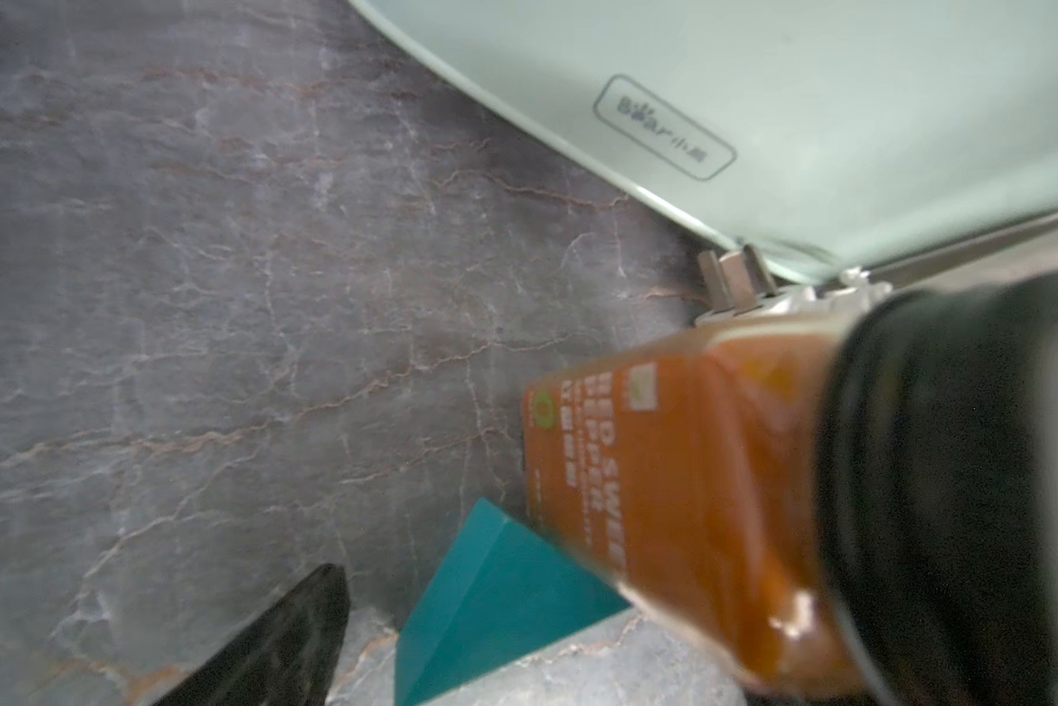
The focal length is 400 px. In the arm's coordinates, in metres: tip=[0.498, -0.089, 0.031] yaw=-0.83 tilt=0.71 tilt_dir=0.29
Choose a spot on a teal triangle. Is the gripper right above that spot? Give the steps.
Teal triangle: at (496, 605)
Where the gripper would land: (532, 580)
Error right in the picture ≈ -0.011 m
Error up in the picture ≈ -0.001 m
Picture right, in the arm's axes = (cos(yaw), sin(yaw)) = (cos(-0.83), sin(-0.83)) = (0.675, -0.738)
Picture up, in the arm's axes = (-sin(yaw), cos(yaw)) = (0.738, 0.675)
Move = error right × picture right + error up × picture up = -0.011 × (0.675, -0.738) + (-0.001) × (0.738, 0.675) = (-0.008, 0.007) m
New position = tip + move = (0.498, -0.089) + (-0.008, 0.007) = (0.490, -0.082) m
Distance to move = √((-0.008)² + 0.007²) = 0.011 m
Lined up (within 0.02 m)? 0.011 < 0.02, so yes
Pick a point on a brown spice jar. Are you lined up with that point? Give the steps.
Brown spice jar: at (675, 489)
Where the gripper would land: (532, 580)
Error right in the picture ≈ 0.002 m
Error up in the picture ≈ 0.027 m
Picture right, in the arm's axes = (cos(yaw), sin(yaw)) = (cos(-0.83), sin(-0.83)) = (0.675, -0.738)
Picture up, in the arm's axes = (-sin(yaw), cos(yaw)) = (0.738, 0.675)
Move = error right × picture right + error up × picture up = 0.002 × (0.675, -0.738) + 0.027 × (0.738, 0.675) = (0.021, 0.017) m
New position = tip + move = (0.498, -0.089) + (0.021, 0.017) = (0.519, -0.072) m
Distance to move = √(0.021² + 0.017²) = 0.027 m
Lined up (within 0.02 m)? 0.027 ≥ 0.02, so no
